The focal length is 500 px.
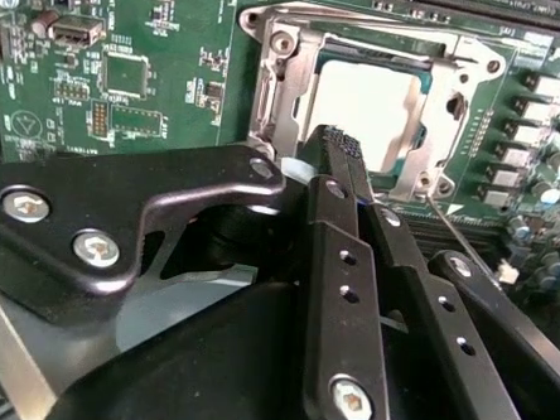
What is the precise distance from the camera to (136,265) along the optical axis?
0.08 m

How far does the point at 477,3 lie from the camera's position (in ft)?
0.57

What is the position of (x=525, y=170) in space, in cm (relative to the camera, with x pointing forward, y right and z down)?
(21.4, 10.7, -1.7)

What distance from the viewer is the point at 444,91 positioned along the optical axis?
177 mm

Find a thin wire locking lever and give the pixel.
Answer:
(458, 232)

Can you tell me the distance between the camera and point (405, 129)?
19.3cm

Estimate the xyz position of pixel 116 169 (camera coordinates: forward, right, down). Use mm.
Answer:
(92, -30, -7)

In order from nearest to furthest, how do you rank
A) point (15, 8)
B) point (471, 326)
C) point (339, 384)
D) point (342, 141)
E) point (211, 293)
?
point (339, 384) < point (471, 326) < point (342, 141) < point (15, 8) < point (211, 293)

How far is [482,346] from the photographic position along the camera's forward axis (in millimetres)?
87

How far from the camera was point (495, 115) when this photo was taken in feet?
0.66

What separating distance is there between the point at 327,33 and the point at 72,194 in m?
0.12

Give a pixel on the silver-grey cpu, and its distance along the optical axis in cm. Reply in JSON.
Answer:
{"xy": [370, 112], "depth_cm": 19.0}

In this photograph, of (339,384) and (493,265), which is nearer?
(339,384)

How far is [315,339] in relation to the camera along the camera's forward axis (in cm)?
7.2

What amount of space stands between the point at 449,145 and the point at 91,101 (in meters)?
0.14

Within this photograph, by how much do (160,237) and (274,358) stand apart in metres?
0.04

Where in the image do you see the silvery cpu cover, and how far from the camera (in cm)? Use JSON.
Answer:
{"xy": [274, 99], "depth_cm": 19.1}

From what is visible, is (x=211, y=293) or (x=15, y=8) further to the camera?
(x=211, y=293)

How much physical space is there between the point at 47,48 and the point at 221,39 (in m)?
0.07

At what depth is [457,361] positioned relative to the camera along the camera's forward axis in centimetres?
8.0
